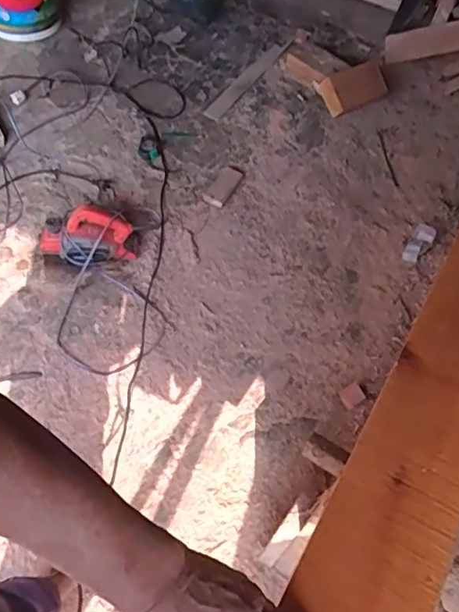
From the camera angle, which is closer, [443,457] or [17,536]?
[17,536]

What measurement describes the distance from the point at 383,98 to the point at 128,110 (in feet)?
3.028

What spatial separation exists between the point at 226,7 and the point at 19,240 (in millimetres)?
1318

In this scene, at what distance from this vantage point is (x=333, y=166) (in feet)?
6.209

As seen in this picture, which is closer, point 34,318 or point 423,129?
point 34,318

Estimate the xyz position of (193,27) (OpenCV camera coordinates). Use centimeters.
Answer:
(-14.1, -107.5, 224.3)

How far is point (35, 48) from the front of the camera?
2.090 m

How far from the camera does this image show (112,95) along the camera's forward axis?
1953 mm

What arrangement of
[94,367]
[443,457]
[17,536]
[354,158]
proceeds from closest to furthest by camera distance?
[17,536] → [443,457] → [94,367] → [354,158]

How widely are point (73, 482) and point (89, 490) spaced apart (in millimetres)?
14

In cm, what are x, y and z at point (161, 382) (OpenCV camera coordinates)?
(-17.5, 19.7, 145.0)

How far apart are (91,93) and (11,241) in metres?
0.633

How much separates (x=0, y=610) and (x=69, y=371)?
754 mm

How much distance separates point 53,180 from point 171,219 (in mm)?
396

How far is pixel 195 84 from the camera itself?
6.774 ft

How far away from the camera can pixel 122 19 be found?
7.068 ft

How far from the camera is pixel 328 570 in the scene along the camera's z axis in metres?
0.494

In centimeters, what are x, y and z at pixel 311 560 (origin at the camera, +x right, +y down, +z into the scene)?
(7.2, 22.6, 49.7)

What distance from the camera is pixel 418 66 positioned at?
2.181 m

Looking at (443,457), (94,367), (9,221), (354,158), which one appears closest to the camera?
(443,457)

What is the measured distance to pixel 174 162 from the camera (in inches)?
72.80

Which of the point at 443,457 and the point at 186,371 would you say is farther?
the point at 186,371

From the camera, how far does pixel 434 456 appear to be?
56.2 cm
